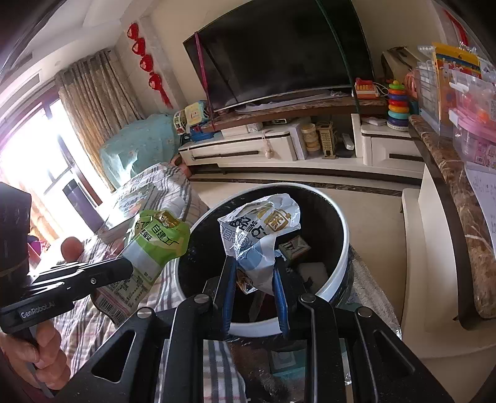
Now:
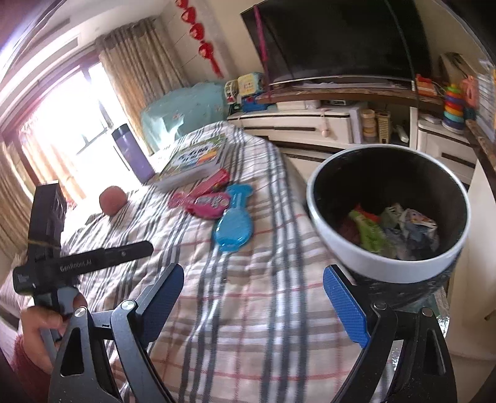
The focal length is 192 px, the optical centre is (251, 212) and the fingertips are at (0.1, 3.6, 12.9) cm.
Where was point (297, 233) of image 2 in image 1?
[170, 287]
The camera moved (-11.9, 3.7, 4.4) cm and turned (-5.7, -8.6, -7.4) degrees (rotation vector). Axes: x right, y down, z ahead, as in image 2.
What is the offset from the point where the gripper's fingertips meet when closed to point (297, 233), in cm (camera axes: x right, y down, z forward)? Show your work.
Same point in image 1: (170, 287)
Lens distortion: too large to triangulate
Estimated depth ≈ 17.9 cm
Right of the camera = (x - centre x) * depth / focal length = (297 - 251) * 17.9 / 192 = 4.3 cm
Down from the camera = (y - centre y) * depth / focal length = (233 - 212) * 17.9 / 192 = 2.0 cm
From the fingertips = (right, down, depth) - fingertips = (4.3, 2.0, 17.9) - (0.1, 3.6, 12.9) = (4.2, -1.6, 5.0) cm
Between the fingers? no
